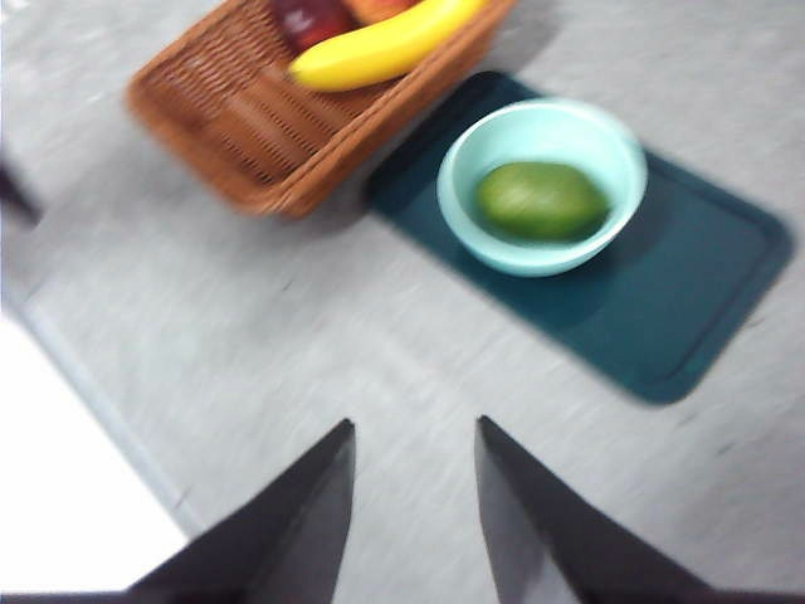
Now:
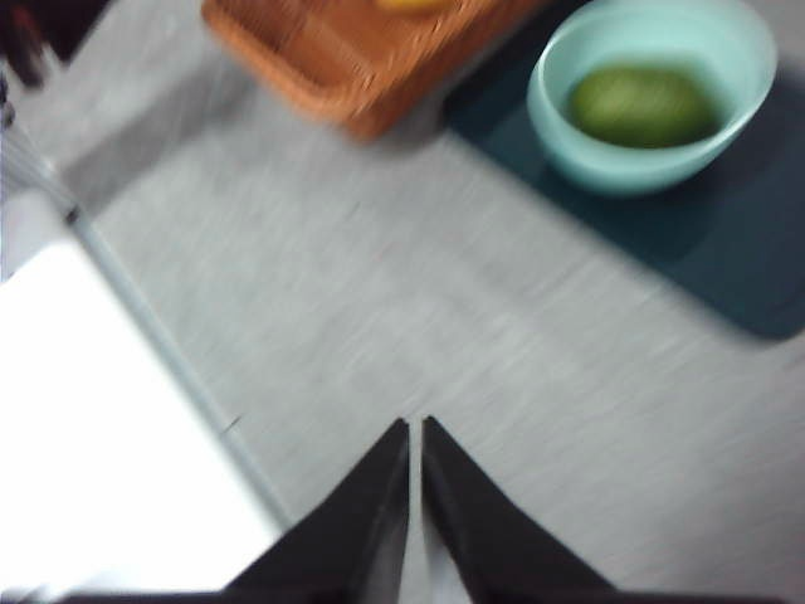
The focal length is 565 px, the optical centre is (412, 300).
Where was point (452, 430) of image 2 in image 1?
[386, 499]
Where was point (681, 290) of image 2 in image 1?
[579, 358]
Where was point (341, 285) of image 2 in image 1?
[280, 359]
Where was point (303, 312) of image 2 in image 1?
[245, 388]
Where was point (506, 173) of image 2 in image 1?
[427, 249]
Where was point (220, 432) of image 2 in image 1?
[173, 506]
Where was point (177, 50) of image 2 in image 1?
[104, 120]
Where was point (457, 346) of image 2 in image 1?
[390, 416]
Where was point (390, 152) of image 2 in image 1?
[321, 228]
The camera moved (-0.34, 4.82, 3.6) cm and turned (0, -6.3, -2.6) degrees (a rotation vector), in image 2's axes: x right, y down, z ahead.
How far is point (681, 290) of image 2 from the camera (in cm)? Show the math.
Same point in image 1: (579, 358)
Lens distortion: small
Corrected for the turn = (579, 358) rotated by (0, 6.3, 2.6) degrees = (646, 370)
Disparity in y = 370 - 290 = 80 px
Pixels from centre = 370 - 300 = 70 px
Depth = (focal length * move down - pixels from centre * move ahead) / disparity = (565 * 4.82 - 70 * 3.6) / 80 = (2723.3 - 252) / 80 = 2471.3 / 80 = 30.9 cm
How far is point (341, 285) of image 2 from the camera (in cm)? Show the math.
Same point in image 1: (280, 359)
Lens distortion: small
Corrected for the turn = (280, 359) rotated by (0, 6.3, 2.6) degrees = (342, 353)
Disparity in y = 353 - 285 = 68 px
Pixels from centre = 353 - 300 = 53 px
Depth = (focal length * move down - pixels from centre * move ahead) / disparity = (565 * 4.82 - 53 * 3.6) / 68 = (2723.3 - 190.8) / 68 = 2532.5 / 68 = 37.2 cm
